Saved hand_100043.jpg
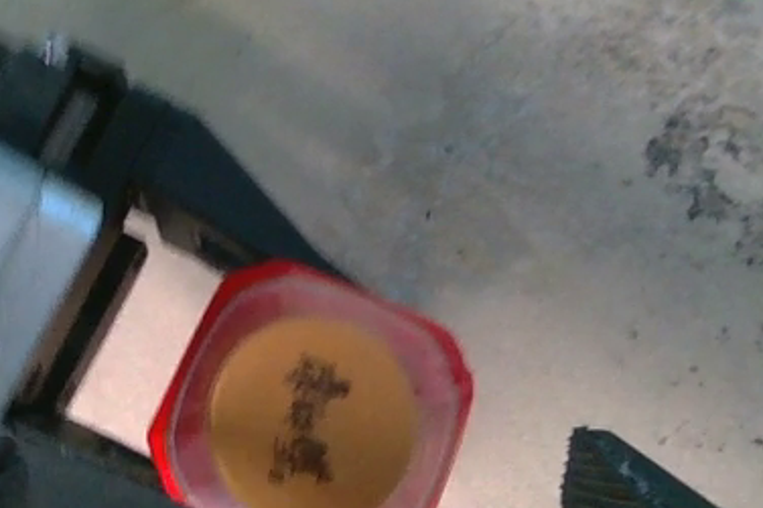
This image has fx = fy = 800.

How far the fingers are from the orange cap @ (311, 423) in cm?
1.2 centimetres

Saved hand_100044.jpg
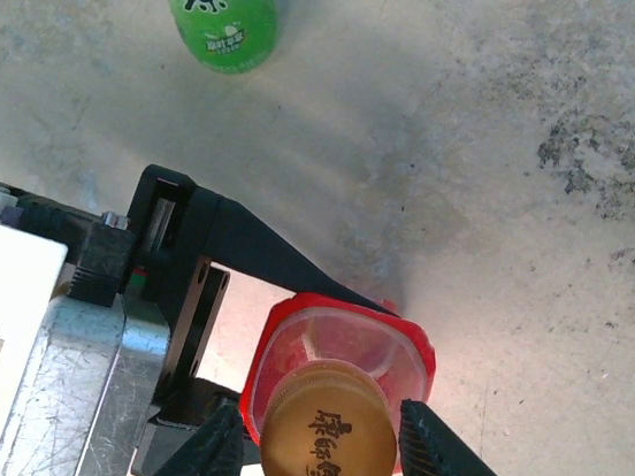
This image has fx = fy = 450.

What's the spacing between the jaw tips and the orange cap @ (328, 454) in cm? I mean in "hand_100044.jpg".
0.6 centimetres

